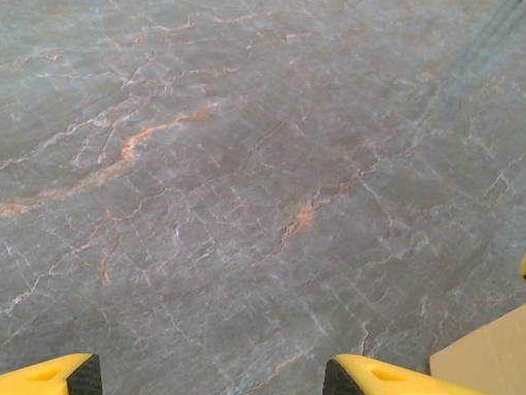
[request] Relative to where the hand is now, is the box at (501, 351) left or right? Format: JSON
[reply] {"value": "right"}
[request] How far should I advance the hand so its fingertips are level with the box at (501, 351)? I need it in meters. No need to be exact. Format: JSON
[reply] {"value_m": 0.06}
